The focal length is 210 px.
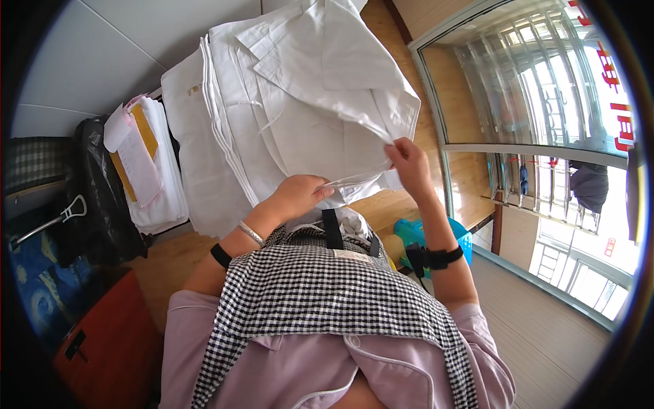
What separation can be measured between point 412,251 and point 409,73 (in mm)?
1553

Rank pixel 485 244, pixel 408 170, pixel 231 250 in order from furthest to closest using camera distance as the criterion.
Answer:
pixel 485 244, pixel 408 170, pixel 231 250

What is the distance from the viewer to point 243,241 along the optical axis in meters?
0.317

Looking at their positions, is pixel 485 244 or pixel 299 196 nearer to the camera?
pixel 299 196

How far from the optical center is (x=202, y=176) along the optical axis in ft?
1.624

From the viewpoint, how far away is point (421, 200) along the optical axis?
0.336 m

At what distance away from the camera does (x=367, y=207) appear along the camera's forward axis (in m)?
1.447

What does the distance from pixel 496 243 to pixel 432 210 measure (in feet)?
8.029

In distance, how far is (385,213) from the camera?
4.847ft

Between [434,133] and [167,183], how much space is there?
1700 mm

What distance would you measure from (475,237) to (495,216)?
0.403 meters

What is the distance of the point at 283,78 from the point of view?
0.437 meters

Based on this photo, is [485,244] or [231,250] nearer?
[231,250]

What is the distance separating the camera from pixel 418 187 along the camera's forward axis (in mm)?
331

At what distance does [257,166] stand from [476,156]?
2125 mm

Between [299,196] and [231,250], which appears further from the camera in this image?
[299,196]

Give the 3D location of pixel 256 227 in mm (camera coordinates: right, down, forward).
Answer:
(-113, 55, 333)

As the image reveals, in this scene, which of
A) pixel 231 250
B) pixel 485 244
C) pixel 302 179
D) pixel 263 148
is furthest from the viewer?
pixel 485 244

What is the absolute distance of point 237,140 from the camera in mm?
445

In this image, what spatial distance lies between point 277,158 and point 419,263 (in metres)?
0.376

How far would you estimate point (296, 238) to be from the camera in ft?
1.495

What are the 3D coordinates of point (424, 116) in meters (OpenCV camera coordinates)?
(0.792, -0.613, 1.423)

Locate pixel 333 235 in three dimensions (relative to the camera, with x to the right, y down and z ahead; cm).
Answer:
(1.9, 7.9, 40.1)
